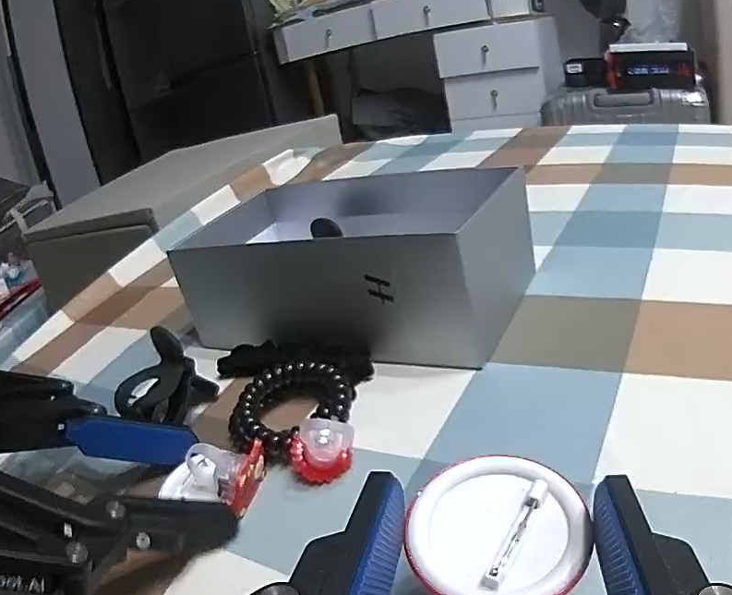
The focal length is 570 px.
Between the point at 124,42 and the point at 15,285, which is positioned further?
the point at 124,42

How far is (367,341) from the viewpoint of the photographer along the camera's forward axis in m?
0.27

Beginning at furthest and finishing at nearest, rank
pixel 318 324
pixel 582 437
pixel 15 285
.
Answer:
pixel 15 285
pixel 318 324
pixel 582 437

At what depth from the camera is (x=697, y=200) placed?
1.157 feet

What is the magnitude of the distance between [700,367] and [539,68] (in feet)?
5.47

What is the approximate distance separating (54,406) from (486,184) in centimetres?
24.1

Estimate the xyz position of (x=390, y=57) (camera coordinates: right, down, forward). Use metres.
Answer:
(0.064, -1.001, 2.247)

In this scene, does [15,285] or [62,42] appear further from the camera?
[62,42]

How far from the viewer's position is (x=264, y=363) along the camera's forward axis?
11.27 inches

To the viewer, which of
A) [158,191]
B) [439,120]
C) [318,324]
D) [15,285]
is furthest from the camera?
[439,120]

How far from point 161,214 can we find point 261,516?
452 mm

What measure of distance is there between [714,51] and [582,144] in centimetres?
126.1

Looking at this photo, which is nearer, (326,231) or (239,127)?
(326,231)

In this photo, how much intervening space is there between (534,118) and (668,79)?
51.0cm

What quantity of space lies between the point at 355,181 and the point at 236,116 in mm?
2041

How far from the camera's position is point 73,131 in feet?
9.06

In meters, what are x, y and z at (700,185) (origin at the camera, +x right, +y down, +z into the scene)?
(0.254, -0.093, 0.382)

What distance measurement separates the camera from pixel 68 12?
7.937 ft

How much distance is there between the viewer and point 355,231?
1.187ft

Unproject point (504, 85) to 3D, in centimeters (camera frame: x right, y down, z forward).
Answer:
(41.8, -69.2, 171.6)

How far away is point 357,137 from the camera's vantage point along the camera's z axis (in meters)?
2.19

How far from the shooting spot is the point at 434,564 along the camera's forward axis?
11.0cm

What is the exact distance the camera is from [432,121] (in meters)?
2.09
